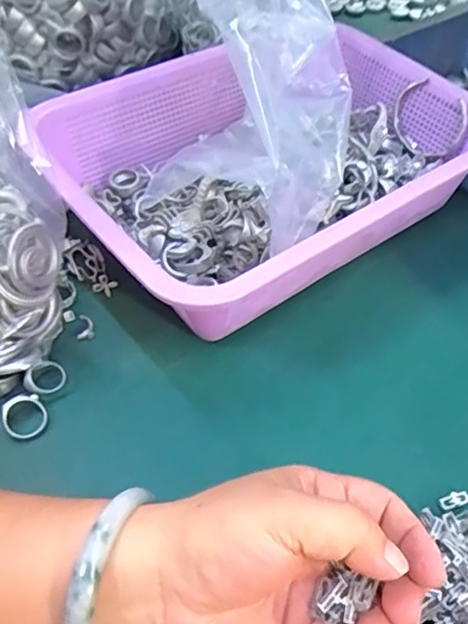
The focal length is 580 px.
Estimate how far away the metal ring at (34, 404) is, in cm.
32.7
